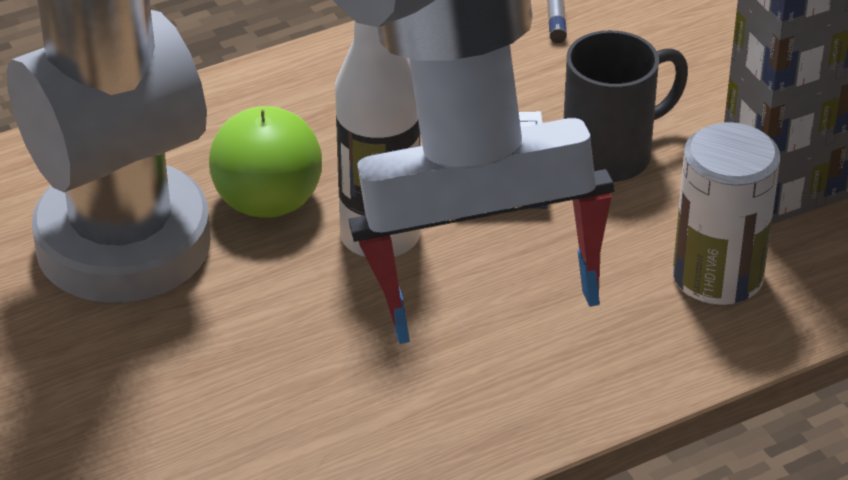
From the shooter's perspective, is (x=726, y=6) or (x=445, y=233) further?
(x=726, y=6)

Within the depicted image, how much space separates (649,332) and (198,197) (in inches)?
13.54

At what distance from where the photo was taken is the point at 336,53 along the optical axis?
186.8cm

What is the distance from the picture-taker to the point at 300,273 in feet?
5.49

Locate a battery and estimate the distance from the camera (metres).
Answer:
(557, 20), 1.877 metres

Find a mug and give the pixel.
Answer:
(619,96)

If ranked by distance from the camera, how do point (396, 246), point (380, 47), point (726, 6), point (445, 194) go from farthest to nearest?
point (726, 6) > point (396, 246) > point (380, 47) > point (445, 194)

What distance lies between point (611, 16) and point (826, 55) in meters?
0.32

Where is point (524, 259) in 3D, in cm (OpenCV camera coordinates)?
(7.4, 1.4, 168.3)

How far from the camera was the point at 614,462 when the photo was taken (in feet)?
5.10

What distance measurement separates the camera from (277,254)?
168.7 centimetres

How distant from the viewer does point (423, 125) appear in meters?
1.12

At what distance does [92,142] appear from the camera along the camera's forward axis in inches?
61.09

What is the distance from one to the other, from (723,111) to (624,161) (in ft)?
0.40

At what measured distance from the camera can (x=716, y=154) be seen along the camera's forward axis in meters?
1.58

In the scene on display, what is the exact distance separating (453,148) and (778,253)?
2.045 feet

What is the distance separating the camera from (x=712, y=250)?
5.276 ft

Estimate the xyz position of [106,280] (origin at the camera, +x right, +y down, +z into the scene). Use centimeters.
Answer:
(-22.6, 2.9, 162.9)

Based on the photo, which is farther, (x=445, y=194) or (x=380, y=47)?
(x=380, y=47)
